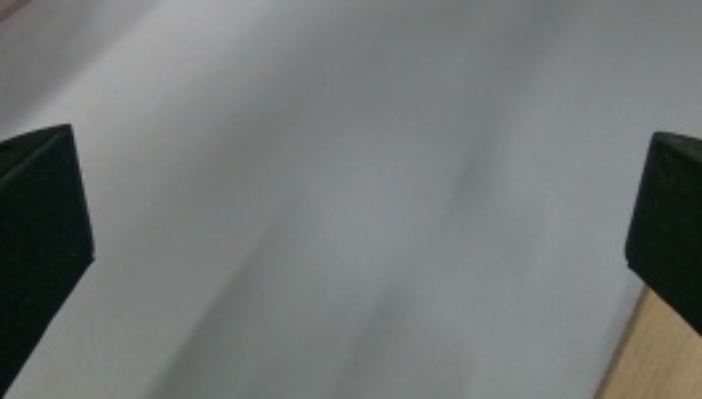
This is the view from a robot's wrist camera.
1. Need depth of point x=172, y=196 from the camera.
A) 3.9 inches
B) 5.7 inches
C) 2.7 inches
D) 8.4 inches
B
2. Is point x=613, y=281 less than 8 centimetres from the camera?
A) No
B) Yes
A
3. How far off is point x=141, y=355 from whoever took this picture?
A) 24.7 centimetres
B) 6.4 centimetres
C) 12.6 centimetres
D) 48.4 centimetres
C
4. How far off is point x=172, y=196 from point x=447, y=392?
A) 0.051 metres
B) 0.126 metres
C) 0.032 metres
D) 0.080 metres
D
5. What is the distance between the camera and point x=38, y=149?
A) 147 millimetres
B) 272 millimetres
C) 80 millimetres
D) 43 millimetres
C
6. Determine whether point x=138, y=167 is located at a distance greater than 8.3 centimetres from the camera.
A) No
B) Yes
B
